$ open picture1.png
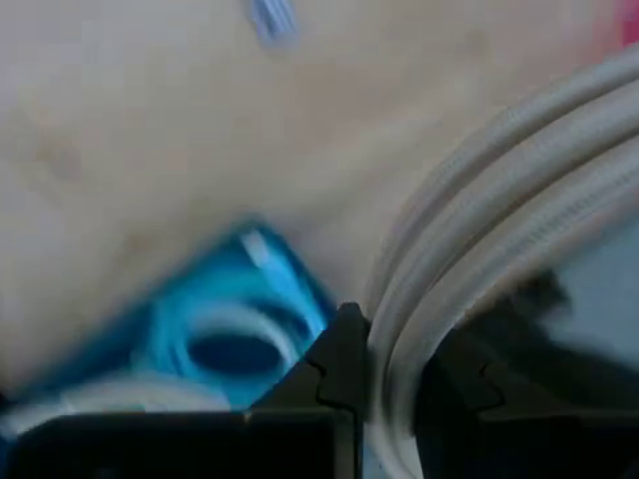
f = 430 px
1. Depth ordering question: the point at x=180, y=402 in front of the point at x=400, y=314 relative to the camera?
no
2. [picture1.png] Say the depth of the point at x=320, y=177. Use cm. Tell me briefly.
34.4 cm.
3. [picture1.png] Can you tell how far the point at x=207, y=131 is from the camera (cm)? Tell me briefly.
31.3 cm.
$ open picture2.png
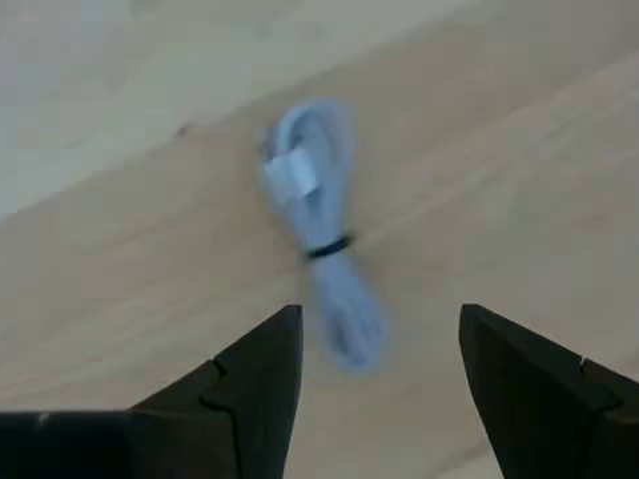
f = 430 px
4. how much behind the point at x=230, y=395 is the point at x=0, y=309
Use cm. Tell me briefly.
Around 11.2 cm, I think.
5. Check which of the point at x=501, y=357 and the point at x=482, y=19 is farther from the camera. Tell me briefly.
The point at x=482, y=19, I'd say.
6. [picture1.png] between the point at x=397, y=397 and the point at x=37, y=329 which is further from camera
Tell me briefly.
That's the point at x=37, y=329.
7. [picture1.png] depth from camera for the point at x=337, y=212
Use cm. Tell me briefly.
About 35.7 cm from the camera.
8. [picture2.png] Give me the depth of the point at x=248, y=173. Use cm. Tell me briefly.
I'd estimate 17.9 cm.
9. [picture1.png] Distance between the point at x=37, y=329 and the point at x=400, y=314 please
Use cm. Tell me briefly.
My estimate is 34.8 cm.
